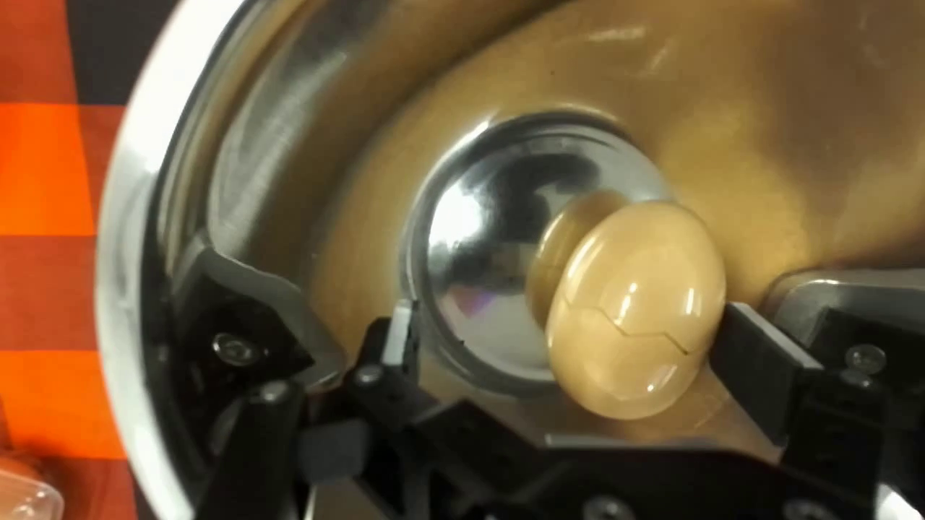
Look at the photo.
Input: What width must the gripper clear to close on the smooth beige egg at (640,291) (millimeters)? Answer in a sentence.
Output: The smooth beige egg at (640,291) is roughly 45mm across.
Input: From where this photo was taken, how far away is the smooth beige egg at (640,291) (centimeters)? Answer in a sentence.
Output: Seen from the camera, the smooth beige egg at (640,291) lies at a depth of 14.0cm.
